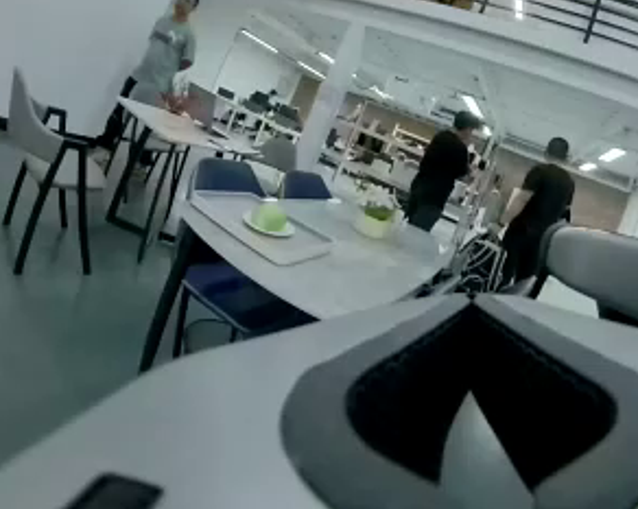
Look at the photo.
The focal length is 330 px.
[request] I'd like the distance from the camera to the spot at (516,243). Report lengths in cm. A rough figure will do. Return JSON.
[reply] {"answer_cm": 207}
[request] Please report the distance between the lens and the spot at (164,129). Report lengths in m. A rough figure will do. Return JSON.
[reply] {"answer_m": 1.71}
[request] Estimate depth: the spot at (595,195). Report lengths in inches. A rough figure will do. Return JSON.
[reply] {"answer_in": 200}
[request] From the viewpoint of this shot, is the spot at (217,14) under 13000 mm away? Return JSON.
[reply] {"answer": true}
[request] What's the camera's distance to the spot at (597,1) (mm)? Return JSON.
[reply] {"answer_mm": 1885}
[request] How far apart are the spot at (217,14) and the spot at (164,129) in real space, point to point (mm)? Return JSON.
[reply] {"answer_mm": 5299}
